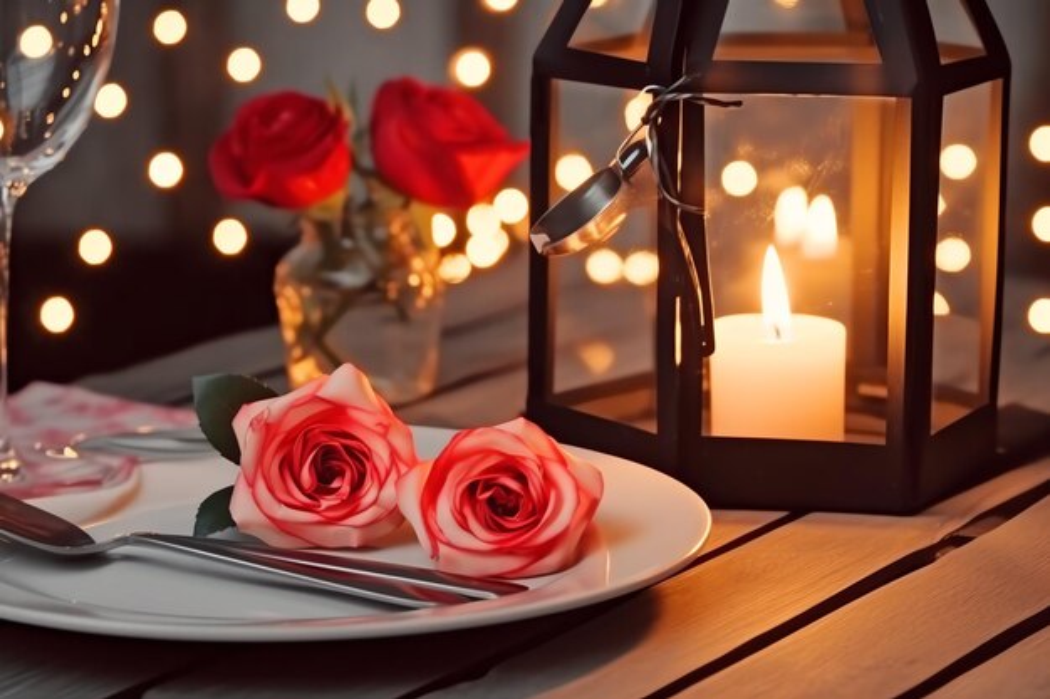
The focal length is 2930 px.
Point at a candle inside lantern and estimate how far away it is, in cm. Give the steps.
Pixel: (779, 369)
Opposite edges: (769, 247), (787, 438)
Apparent span = sqrt((787 - 769)**2 + (438 - 247)**2) = 192 px
Physical span ~ 8.0 cm
Distance from the camera = focal length * physical span / apparent span = 2930 * 8.0 / 192 = 122.1 cm
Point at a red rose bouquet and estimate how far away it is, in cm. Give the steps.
Pixel: (368, 218)
Opposite edges: (381, 393), (388, 81)
Apparent span = sqrt((388 - 381)**2 + (393 - 81)**2) = 312 px
Physical span ~ 15.2 cm
Distance from the camera = focal length * physical span / apparent span = 2930 * 15.2 / 312 = 142.7 cm
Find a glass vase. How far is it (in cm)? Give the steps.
Pixel: (363, 300)
Opposite edges: (336, 220), (396, 403)
Apparent span = sqrt((396 - 336)**2 + (403 - 220)**2) = 193 px
Physical span ~ 9.4 cm
Distance from the camera = focal length * physical span / apparent span = 2930 * 9.4 / 193 = 142.7 cm
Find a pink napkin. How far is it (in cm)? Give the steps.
Pixel: (83, 414)
Opposite edges: (9, 413), (195, 416)
Apparent span = sqrt((195 - 9)**2 + (416 - 413)**2) = 186 px
Physical span ~ 9.0 cm
Distance from the camera = focal length * physical span / apparent span = 2930 * 9.0 / 186 = 141.8 cm
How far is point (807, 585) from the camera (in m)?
1.136
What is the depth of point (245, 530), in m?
1.127
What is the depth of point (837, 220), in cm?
121.5
